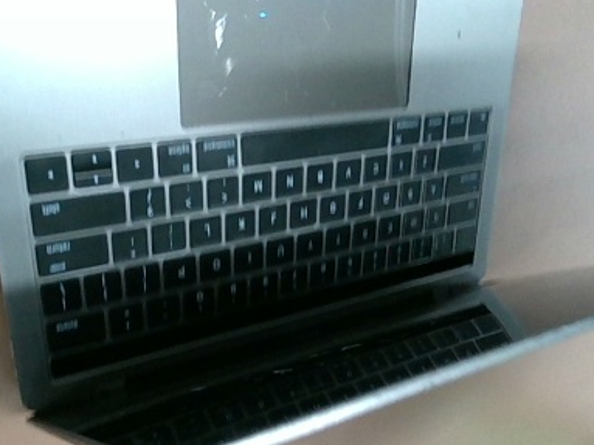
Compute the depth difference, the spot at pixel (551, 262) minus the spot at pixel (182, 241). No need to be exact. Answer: It's 8 in farther away.
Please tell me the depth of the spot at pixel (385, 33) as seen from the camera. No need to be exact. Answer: 12 in from the camera.
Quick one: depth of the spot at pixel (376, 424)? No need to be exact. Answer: 16 in from the camera.
